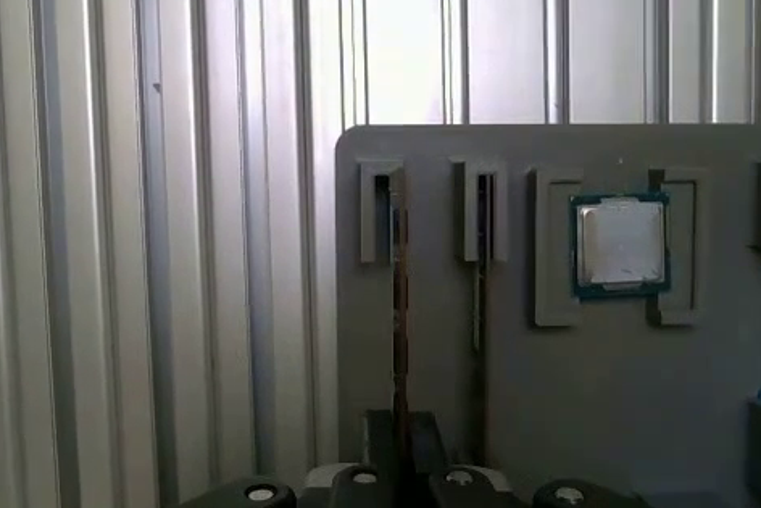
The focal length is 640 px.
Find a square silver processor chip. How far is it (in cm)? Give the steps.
Position in the image: (621, 244)
Edges: (622, 197), (622, 289)
Span in the image = 289 - 197 = 92 px
Real span ≈ 3.4 cm
Distance = focal length · real span / span in the image = 640 · 3.4 / 92 = 23.7 cm
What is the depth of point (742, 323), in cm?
24.5
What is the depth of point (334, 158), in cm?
24.4
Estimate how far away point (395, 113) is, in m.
0.24
